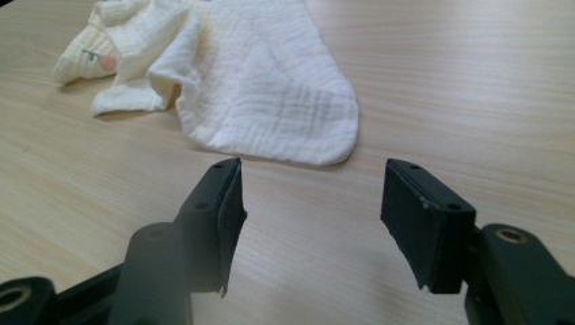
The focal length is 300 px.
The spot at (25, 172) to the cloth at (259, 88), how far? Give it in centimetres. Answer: 17.8 centimeters
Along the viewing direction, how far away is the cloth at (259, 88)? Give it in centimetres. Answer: 21.9 centimeters
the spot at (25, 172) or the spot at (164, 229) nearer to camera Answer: the spot at (164, 229)
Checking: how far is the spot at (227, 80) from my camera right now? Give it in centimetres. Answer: 23.3 centimeters
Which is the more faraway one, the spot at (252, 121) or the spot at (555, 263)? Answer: the spot at (252, 121)
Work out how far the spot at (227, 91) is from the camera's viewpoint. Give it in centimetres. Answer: 22.4 centimeters
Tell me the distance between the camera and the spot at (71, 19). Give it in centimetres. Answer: 39.4 centimeters
